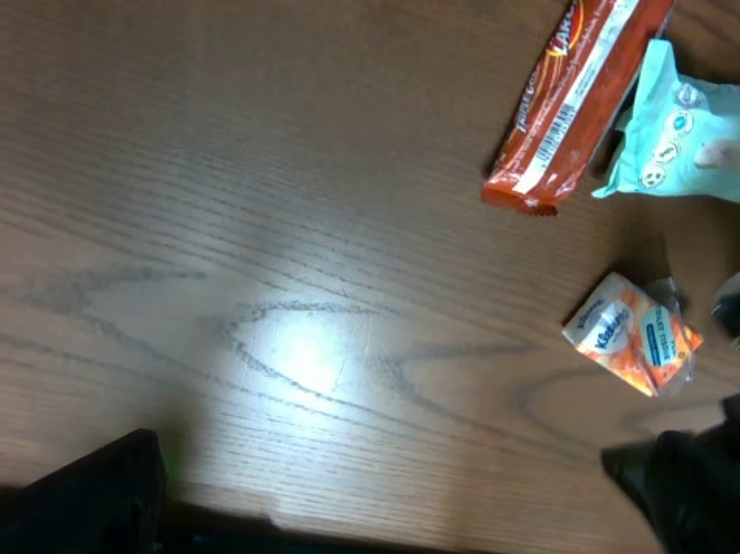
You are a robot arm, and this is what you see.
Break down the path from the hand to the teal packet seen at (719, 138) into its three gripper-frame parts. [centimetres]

16.2 right; 2.5 up; 19.2 forward

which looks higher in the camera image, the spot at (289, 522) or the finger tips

the finger tips

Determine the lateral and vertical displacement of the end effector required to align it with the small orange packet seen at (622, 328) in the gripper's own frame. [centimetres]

13.6 right; 9.2 down

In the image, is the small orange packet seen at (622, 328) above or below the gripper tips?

above

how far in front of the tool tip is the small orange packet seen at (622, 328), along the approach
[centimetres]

19.7

